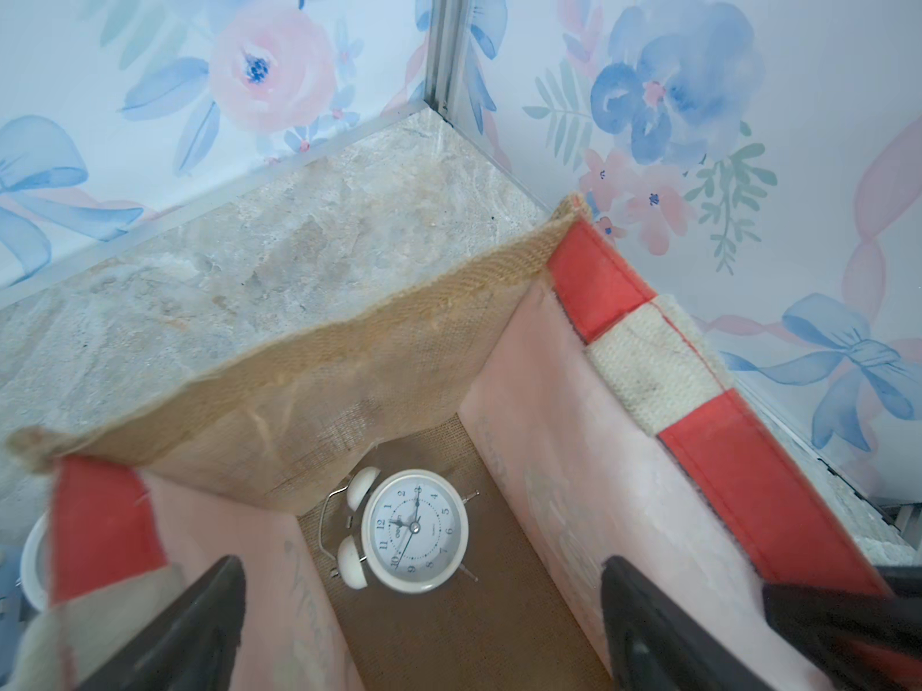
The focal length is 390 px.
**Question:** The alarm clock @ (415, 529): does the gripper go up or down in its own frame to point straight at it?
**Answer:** Down.

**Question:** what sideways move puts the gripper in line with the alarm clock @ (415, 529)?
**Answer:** 1.1 centimeters to the left.

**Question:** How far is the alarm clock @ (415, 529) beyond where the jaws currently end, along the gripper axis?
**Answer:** 12.9 centimeters.

